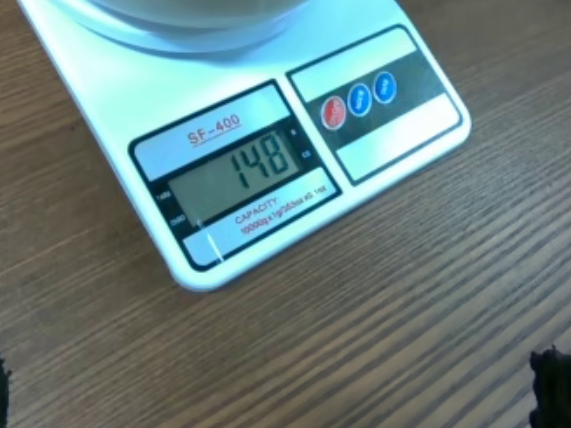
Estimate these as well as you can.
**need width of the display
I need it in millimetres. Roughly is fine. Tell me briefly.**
Side to side, the width of the display is about 20 mm.

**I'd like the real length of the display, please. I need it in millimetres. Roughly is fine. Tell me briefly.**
Taking its longest dimension, the display measures about 50 mm.

